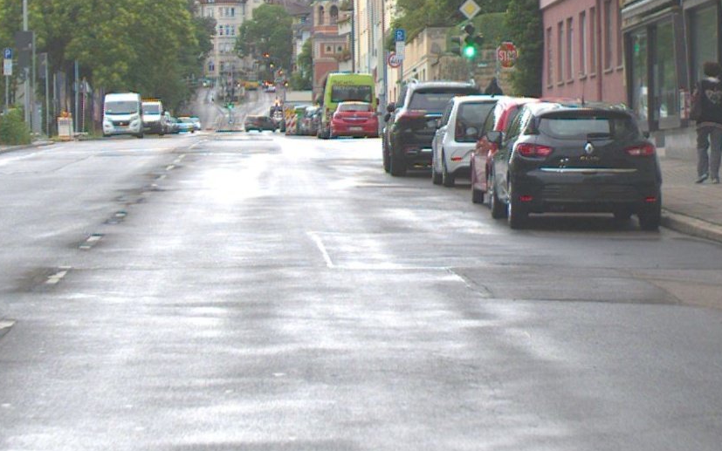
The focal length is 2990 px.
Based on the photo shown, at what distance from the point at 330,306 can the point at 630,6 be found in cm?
4564

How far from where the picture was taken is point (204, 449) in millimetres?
12640

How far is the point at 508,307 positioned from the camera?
813 inches

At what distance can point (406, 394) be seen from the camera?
14.9 metres

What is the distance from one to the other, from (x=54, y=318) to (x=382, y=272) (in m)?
5.57

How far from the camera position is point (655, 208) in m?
34.2

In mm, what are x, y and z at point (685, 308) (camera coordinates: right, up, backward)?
(2279, -575, -21050)

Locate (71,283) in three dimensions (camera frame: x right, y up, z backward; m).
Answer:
(-2.25, -0.45, -23.20)

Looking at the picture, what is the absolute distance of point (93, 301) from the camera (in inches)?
838

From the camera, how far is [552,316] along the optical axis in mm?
19620

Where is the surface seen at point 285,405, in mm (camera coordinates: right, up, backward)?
(-356, -849, -14236)

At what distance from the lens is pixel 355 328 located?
1874 cm

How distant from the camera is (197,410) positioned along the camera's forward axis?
46.5 feet

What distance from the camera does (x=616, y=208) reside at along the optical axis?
113 feet

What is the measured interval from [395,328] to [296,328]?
626 millimetres

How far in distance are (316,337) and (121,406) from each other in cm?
377
